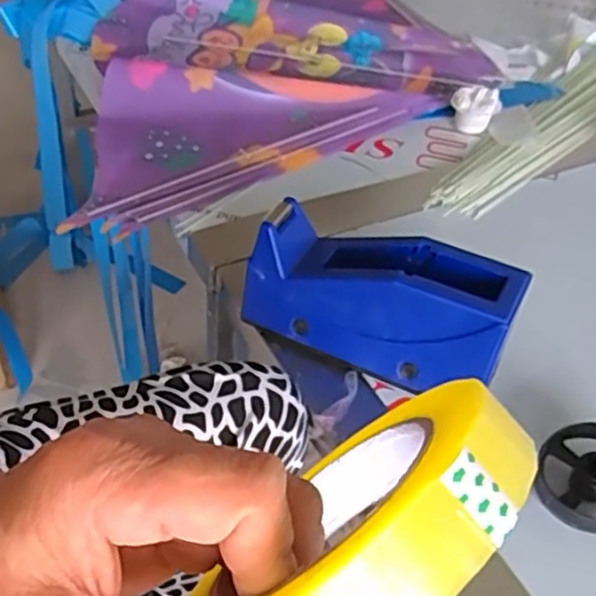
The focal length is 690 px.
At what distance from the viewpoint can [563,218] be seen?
2.428 ft

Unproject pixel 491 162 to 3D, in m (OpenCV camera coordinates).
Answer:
(0.197, -0.136, 0.789)

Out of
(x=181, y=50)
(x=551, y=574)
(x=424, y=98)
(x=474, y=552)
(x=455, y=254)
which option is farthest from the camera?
(x=181, y=50)

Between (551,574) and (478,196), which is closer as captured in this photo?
(551,574)

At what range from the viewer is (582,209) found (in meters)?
0.764

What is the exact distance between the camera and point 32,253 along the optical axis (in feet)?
4.418

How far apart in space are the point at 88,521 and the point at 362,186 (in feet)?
2.096

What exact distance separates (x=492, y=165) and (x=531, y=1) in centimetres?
48.2

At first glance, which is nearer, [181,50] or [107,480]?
[107,480]

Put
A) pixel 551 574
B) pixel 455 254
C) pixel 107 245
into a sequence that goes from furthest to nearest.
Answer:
pixel 107 245 > pixel 455 254 > pixel 551 574

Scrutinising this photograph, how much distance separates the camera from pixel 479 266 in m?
0.521

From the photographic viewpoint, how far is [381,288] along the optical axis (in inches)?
20.26

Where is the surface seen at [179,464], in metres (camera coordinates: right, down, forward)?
(-0.028, 0.039, 0.155)

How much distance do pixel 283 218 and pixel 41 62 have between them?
672 mm

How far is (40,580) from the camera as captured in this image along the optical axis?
0.516 ft

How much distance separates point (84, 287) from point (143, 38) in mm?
504

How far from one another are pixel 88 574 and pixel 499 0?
1178 millimetres

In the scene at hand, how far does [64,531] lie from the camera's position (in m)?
0.155

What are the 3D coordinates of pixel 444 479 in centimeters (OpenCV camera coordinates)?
(3.0, 3.9, 15.0)

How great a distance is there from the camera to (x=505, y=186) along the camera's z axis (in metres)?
0.767

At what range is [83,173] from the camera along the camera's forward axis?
1.275m
